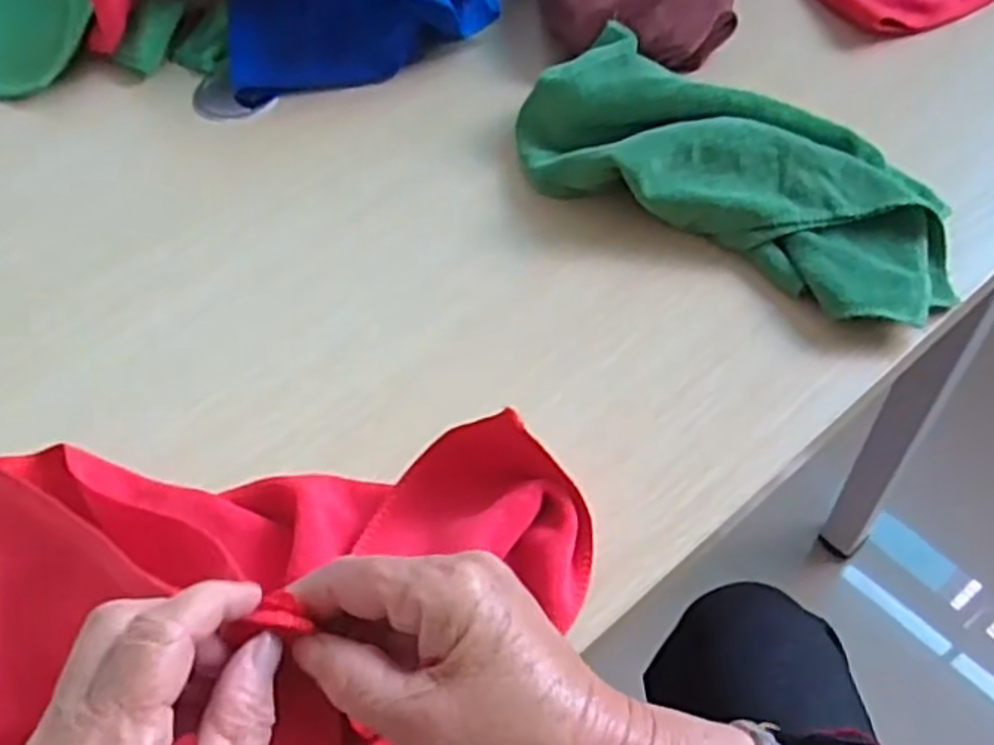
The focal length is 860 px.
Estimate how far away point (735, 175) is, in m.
0.52
